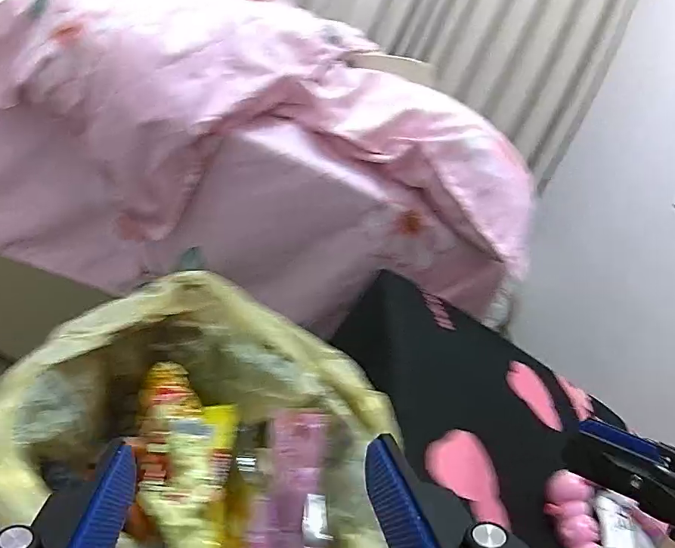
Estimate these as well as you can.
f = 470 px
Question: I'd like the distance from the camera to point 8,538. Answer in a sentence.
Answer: In this image, the depth of point 8,538 is roughly 57mm.

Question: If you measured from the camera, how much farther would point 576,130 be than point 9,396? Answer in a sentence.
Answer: The camera's distance to point 576,130 is greater than its distance to point 9,396 by 1882mm.

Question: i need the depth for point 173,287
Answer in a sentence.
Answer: Point 173,287 is at a depth of 281mm.

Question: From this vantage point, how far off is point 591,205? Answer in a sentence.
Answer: Point 591,205 appears at a camera distance of 1706mm.

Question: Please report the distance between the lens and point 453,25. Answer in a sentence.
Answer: Seen from the camera, point 453,25 lies at a depth of 1945mm.

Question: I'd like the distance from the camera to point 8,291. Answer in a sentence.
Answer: Point 8,291 has a depth from the camera of 599mm.

